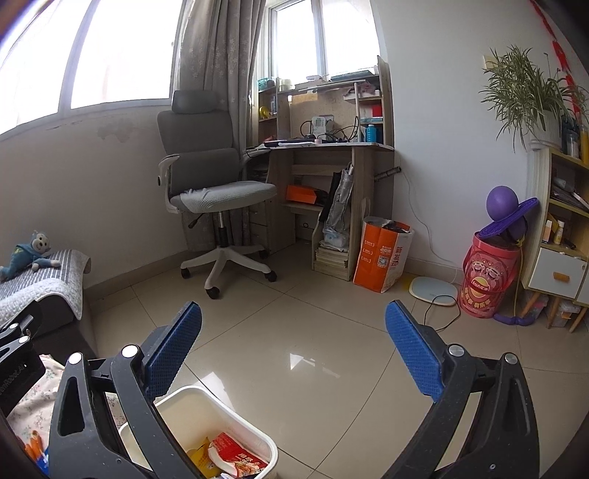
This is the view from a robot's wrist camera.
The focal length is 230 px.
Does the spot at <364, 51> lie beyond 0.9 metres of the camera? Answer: yes
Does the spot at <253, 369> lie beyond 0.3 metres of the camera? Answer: yes
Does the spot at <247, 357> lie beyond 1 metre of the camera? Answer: no
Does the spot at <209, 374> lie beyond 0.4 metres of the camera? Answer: yes
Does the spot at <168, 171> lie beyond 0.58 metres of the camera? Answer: yes
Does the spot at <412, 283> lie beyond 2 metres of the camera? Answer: no
